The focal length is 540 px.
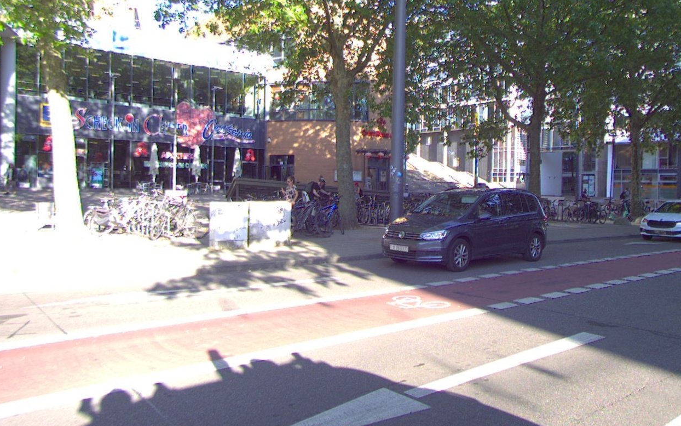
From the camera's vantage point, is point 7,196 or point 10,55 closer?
point 7,196

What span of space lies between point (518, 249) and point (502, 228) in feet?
2.66

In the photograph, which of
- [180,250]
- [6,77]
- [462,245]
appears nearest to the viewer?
[462,245]

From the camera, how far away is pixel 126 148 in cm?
4228

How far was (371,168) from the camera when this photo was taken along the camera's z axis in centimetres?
5048

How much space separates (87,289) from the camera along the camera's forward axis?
26.4ft

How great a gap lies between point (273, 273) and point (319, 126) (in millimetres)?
35850

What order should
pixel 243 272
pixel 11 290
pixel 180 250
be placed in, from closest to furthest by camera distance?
pixel 11 290, pixel 243 272, pixel 180 250

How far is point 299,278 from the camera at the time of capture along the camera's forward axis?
9300 millimetres

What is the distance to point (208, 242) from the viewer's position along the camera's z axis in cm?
1246

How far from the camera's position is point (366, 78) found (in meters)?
18.2

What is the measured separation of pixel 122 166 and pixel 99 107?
429 cm

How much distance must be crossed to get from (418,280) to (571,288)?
95.6 inches

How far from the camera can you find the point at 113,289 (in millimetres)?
8123

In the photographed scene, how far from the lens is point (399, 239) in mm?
11007

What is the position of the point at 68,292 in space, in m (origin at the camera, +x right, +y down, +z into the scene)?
(-3.87, 1.08, 7.82)

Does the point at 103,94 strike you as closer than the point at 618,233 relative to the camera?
No

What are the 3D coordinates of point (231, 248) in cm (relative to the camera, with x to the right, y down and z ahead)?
(-241, 75, 1204)

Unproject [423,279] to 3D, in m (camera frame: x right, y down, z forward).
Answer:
(1.46, 1.11, 9.55)

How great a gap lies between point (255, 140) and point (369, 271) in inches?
1463

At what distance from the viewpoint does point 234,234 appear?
1221 cm

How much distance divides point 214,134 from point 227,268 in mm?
35095

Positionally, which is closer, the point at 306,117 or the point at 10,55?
the point at 10,55
